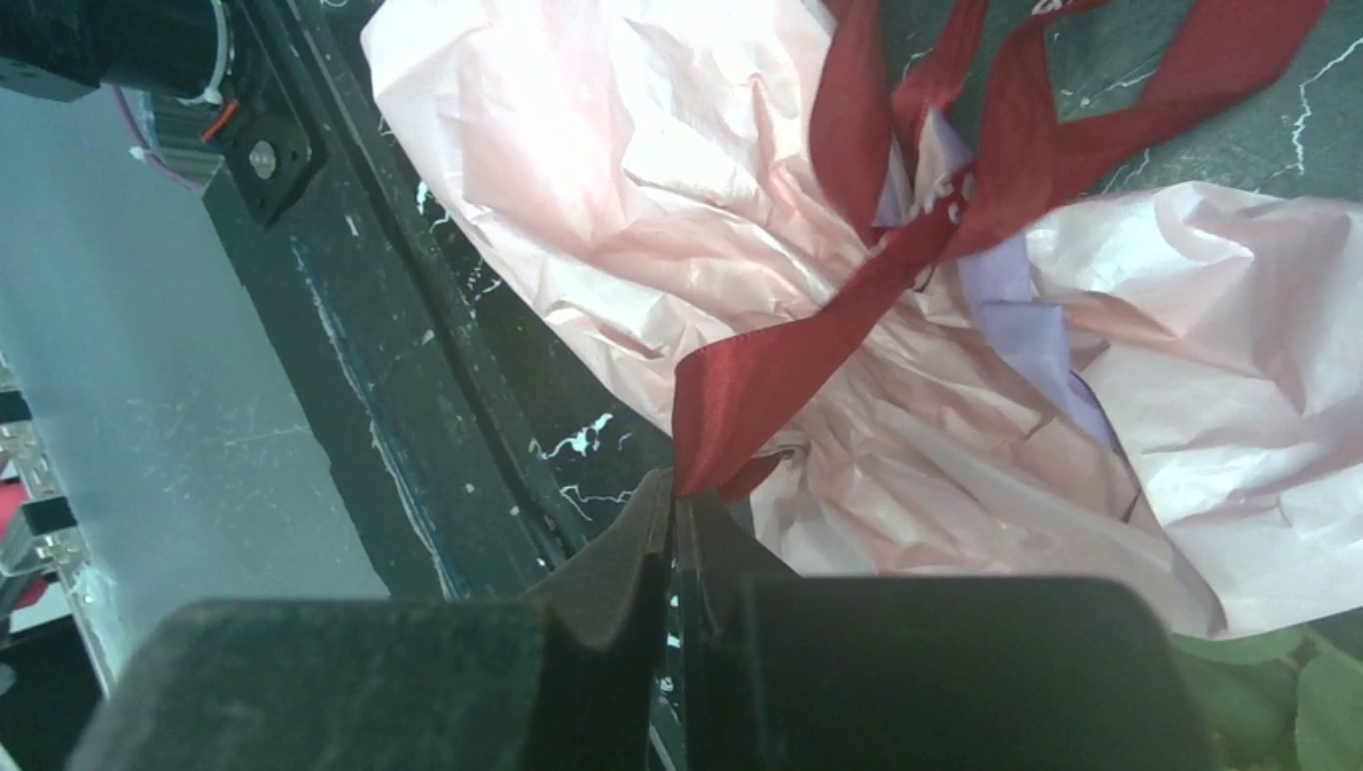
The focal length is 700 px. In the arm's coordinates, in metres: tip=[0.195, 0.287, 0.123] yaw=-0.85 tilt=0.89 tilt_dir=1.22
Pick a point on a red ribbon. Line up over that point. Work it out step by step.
Red ribbon: at (749, 378)
Going straight down, the gripper lands at: (816, 410)
Gap right in the image ≈ 0.026 m (as if seen from straight overhead; perspective puts the point's pixel left of the landing spot)
Gap up in the image ≈ 0.022 m
Image right, in the arm's axes = (cos(yaw), sin(yaw)) = (cos(-0.85), sin(-0.85)) = (0.660, -0.751)
Image up, in the arm's axes = (-sin(yaw), cos(yaw)) = (0.751, 0.660)
Move = gap right × image right + gap up × image up = 0.026 × (0.660, -0.751) + 0.022 × (0.751, 0.660) = (0.034, -0.005) m
Goal = tip + move = (0.195, 0.287) + (0.034, -0.005) = (0.229, 0.282) m
Distance to move = √(0.034² + (-0.005)²) = 0.034 m
Lined up before moving (within 0.02 m)? 0.034 ≥ 0.02, so no
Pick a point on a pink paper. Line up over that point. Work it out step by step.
Pink paper: at (598, 121)
Going straight down, the gripper lands at: (816, 410)
Gap right in the image ≈ -0.051 m
Gap up in the image ≈ 0.091 m
Image right, in the arm's axes = (cos(yaw), sin(yaw)) = (cos(-0.85), sin(-0.85)) = (0.660, -0.751)
Image up, in the arm's axes = (-sin(yaw), cos(yaw)) = (0.751, 0.660)
Move = gap right × image right + gap up × image up = -0.051 × (0.660, -0.751) + 0.091 × (0.751, 0.660) = (0.035, 0.098) m
Goal = tip + move = (0.195, 0.287) + (0.035, 0.098) = (0.230, 0.385) m
Distance to move = √(0.035² + 0.098²) = 0.104 m
Lined up before moving (within 0.02 m)? 0.104 ≥ 0.02, so no
